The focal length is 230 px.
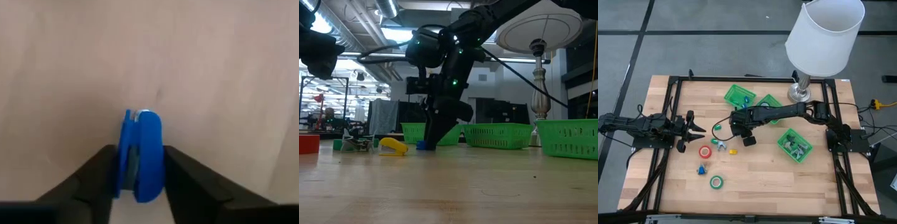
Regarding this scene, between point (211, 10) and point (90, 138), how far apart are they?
0.289 ft

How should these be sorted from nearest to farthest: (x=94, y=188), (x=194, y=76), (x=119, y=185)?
(x=94, y=188), (x=119, y=185), (x=194, y=76)

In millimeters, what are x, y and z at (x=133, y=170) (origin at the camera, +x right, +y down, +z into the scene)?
(-7, 25, 97)

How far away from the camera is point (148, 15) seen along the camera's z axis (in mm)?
113

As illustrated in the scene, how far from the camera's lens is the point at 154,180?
9.5cm

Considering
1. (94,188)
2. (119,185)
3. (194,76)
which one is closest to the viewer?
(94,188)

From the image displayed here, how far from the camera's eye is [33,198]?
0.099 metres

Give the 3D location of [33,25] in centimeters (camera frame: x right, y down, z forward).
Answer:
(-5.2, -3.9, 9.8)

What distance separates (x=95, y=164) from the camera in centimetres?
8.1

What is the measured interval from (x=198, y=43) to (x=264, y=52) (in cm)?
3.8

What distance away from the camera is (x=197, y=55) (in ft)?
0.394

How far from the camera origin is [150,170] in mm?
95

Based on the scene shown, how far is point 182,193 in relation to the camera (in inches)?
3.27

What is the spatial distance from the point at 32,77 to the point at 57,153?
0.037m

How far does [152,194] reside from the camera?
93 mm

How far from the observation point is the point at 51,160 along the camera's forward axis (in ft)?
0.332

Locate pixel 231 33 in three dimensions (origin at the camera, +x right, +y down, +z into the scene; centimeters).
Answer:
(4.1, -4.0, 12.5)

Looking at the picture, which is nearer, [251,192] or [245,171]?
[251,192]

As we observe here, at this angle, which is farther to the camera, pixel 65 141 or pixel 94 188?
pixel 65 141

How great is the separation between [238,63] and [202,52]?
21 mm

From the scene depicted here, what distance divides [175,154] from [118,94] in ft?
0.127

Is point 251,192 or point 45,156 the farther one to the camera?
point 45,156
